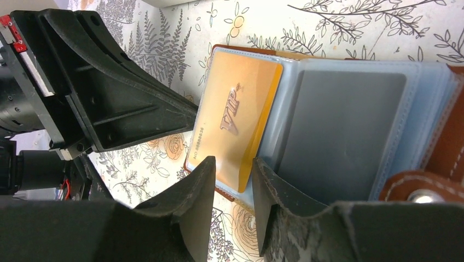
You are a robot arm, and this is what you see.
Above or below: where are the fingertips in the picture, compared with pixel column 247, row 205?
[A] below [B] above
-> B
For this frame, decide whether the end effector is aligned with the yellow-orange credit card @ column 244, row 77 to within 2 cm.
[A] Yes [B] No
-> B
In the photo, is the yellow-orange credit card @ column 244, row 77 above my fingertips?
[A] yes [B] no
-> A
